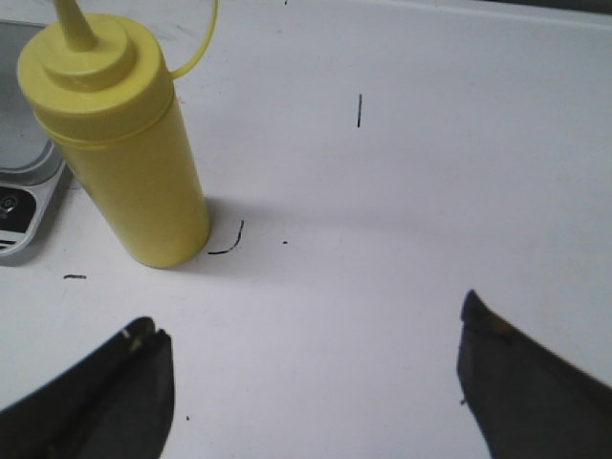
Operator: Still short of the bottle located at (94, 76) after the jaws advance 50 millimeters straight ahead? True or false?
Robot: true
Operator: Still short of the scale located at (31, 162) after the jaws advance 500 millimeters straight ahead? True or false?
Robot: false
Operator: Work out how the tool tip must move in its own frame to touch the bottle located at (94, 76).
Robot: It's 8.9 centimeters to the left, 5.7 centimeters up and 10.3 centimeters forward in the gripper's frame.
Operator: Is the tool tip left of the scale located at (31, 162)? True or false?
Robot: false
